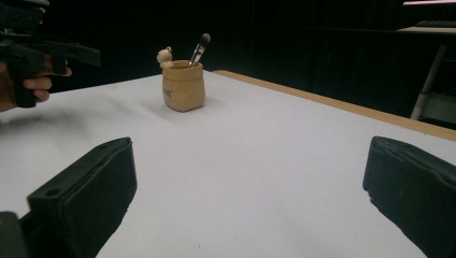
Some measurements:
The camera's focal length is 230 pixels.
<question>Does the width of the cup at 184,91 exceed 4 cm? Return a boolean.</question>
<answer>True</answer>
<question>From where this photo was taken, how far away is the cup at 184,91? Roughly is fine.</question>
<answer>~40 cm.</answer>
